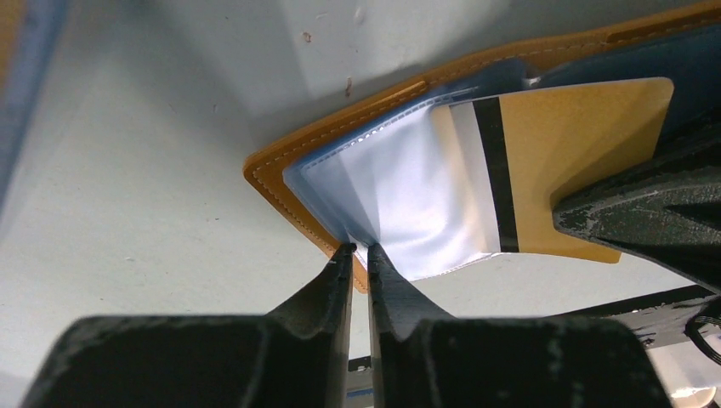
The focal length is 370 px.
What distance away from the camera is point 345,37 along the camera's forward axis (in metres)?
0.087

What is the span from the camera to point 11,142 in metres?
0.096

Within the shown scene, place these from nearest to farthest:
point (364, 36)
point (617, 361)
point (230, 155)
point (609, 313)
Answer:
point (617, 361)
point (364, 36)
point (230, 155)
point (609, 313)

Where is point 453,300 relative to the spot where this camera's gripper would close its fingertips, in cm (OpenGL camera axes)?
(5.5, -3.7, -6.5)

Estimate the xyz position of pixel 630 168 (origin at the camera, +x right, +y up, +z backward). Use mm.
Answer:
(74, 10, -100)

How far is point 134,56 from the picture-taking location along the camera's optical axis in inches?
3.29

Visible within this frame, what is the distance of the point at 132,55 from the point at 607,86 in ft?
0.362

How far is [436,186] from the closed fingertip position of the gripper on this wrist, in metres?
0.045

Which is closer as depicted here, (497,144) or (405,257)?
(497,144)

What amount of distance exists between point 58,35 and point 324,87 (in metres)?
0.059

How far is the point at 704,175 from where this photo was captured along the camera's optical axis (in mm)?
79

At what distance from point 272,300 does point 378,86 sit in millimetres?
126

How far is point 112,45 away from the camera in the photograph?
8.1cm

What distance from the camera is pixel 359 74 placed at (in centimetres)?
9.5

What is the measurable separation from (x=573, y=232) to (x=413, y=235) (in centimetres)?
5.4

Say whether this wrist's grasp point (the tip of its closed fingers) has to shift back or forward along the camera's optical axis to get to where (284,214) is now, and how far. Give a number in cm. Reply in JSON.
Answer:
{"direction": "back", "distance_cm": 1.9}

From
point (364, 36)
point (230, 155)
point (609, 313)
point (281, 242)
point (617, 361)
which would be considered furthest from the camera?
point (609, 313)

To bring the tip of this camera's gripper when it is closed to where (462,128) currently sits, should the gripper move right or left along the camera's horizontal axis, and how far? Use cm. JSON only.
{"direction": "right", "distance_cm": 3.0}

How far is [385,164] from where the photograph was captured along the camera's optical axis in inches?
4.41

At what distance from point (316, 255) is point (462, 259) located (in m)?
0.063

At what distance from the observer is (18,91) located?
0.282ft

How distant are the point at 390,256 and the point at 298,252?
39 mm

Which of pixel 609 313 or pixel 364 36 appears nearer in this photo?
pixel 364 36

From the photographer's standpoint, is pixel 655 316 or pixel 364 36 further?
pixel 655 316

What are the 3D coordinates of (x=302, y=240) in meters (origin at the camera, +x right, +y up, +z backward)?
(-0.025, -0.015, -0.148)

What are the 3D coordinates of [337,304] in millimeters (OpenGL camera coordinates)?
(-6, -23, -85)

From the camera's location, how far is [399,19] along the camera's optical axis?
0.086 metres
